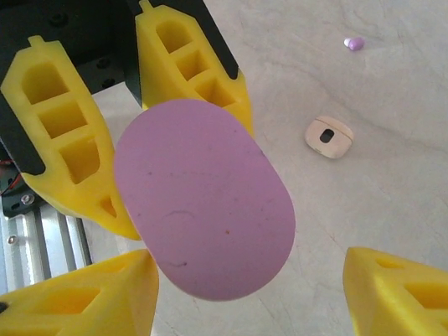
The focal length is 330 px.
To approach the light purple earbud at pixel (354, 43), should a gripper at the image's centre head right or left in the picture?
a: left b: right
Answer: b
If you stood opposite the camera facing the lens, which side is the light purple earbud at pixel (354, 43) on, right or left?
a: right b: left
Answer: b
